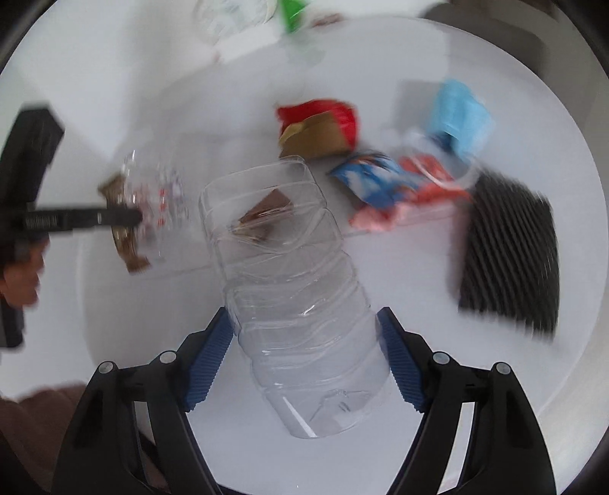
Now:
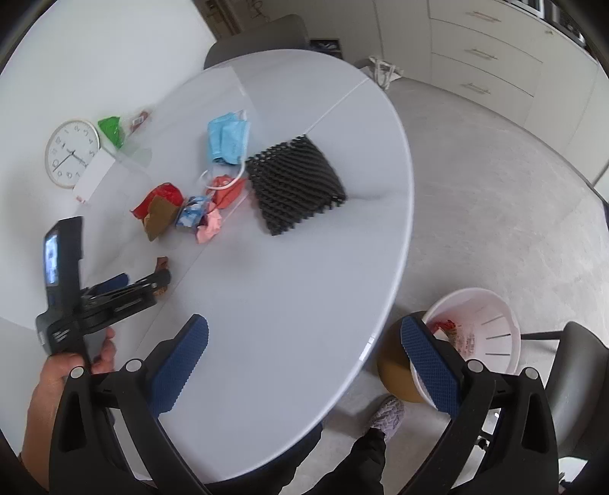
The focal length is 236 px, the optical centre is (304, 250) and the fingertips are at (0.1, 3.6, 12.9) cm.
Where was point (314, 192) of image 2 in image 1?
[530, 294]
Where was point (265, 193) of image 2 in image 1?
[482, 237]
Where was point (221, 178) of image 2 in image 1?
[435, 162]
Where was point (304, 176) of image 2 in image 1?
[530, 260]
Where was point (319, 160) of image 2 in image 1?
[552, 253]
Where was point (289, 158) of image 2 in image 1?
[526, 218]
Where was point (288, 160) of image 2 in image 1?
[524, 219]
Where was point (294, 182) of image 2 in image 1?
[517, 257]
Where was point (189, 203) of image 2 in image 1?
[372, 160]
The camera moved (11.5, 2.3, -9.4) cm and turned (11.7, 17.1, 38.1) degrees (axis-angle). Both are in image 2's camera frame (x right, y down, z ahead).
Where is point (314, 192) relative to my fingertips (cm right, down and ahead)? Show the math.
Same point in image 1: (530, 294)
Lens distortion: too large to triangulate
Depth: about 25.0 cm
Right of the camera: about 1.1 cm
Down from the camera: about -6.4 cm
Offset = (right, down, depth) - fingertips = (1.1, -6.4, 25.0) - (0.1, 3.6, 12.9) = (1.0, -10.0, 12.1) cm
Between the fingers? no
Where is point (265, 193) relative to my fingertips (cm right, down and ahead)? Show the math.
Same point in image 1: (482, 237)
Lens distortion: too large to triangulate
Depth: about 27.3 cm
Right of the camera: about -4.7 cm
Down from the camera: about -6.9 cm
Offset = (right, down, depth) - fingertips = (-4.7, -6.9, 27.3) - (0.1, 3.6, 12.9) = (-4.8, -10.5, 14.4) cm
Between the fingers? no
